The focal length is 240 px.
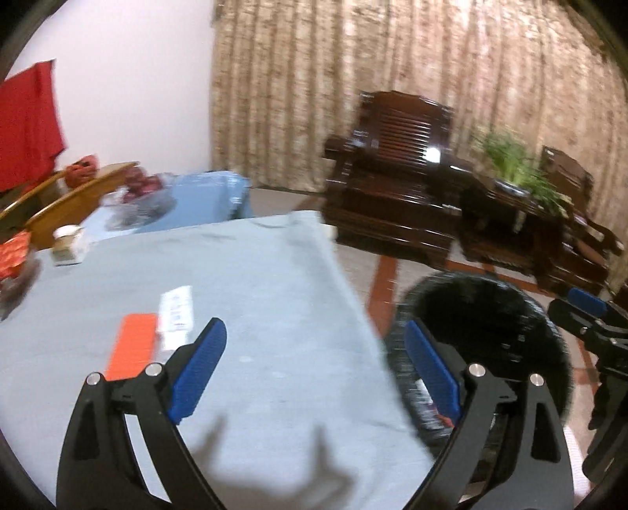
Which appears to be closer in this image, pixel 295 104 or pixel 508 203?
pixel 508 203

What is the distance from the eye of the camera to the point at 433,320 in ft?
1.194

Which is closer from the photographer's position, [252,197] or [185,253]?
[185,253]

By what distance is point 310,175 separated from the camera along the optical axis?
85.34 inches

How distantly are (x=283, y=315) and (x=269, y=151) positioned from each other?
2148 mm

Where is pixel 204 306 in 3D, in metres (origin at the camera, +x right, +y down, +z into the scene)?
(-0.162, 0.072, 0.318)

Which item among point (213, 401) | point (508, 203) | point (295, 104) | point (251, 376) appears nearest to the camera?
point (213, 401)

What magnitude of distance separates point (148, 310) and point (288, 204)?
1.747m

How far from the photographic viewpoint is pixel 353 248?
142.3 cm

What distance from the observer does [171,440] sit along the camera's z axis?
0.038 meters

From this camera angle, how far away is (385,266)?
1282mm

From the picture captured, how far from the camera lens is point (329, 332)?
29.2 centimetres

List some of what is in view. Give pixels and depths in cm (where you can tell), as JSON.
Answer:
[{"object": "black-lined bin", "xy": [491, 334], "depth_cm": 35.4}, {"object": "blue-grey tablecloth", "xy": [255, 282], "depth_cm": 36.9}, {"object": "small white jar", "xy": [69, 243]}, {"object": "white tube", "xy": [177, 314], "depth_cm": 29.2}]

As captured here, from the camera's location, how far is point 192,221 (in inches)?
21.97

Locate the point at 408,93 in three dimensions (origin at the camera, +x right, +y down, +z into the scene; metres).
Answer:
(0.714, -1.280, 1.462)

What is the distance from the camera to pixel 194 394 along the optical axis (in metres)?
0.069

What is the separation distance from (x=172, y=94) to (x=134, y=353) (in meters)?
2.275

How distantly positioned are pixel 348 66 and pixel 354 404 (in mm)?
2150
